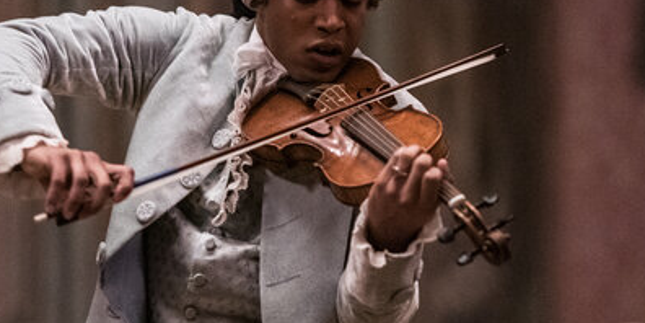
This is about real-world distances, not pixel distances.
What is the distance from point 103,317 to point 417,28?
9.35m

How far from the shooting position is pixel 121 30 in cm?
533

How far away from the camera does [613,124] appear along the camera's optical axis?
14964 millimetres

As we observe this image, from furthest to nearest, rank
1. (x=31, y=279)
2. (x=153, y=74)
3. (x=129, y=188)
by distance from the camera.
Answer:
(x=31, y=279) → (x=153, y=74) → (x=129, y=188)

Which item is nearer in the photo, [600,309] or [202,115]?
[202,115]

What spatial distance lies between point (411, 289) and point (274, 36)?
47 centimetres

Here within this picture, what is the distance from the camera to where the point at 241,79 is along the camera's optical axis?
5.33 metres

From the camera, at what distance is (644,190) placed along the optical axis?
15.0 meters

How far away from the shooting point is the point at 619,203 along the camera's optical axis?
14962 mm

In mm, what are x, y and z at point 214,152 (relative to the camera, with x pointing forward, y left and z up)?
(4965, 145, 12)

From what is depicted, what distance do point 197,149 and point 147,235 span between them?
141mm

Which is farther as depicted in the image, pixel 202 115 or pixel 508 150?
pixel 508 150

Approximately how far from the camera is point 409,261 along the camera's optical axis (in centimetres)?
484

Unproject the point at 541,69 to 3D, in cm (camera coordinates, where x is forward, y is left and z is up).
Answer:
(1481, -88, 37)

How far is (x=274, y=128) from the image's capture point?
16.6ft

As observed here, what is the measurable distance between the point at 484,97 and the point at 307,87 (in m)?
9.49

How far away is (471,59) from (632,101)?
10.0 metres

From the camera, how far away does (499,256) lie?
4.77 m

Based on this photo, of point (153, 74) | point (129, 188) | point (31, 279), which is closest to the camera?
point (129, 188)

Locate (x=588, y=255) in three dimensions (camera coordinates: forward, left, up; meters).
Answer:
(14.81, -1.07, -0.38)

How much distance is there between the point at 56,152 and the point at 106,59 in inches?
27.9

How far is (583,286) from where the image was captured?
1476 cm

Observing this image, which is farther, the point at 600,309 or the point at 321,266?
the point at 600,309
